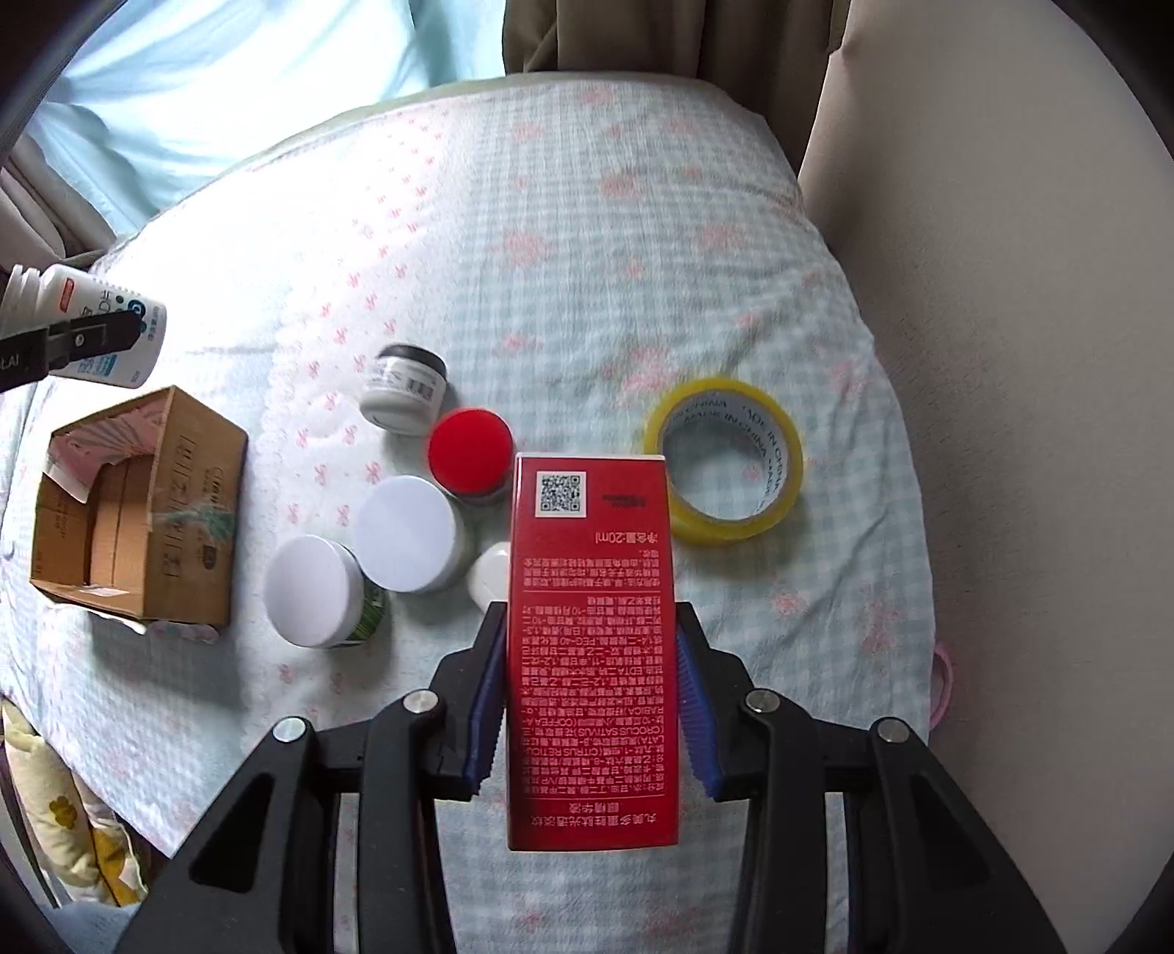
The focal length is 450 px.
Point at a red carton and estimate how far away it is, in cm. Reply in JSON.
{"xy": [591, 646], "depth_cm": 9.5}
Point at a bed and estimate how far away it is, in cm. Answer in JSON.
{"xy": [588, 221], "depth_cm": 33.9}
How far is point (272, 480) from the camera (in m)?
0.301
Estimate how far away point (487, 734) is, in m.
0.075
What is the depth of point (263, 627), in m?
0.271
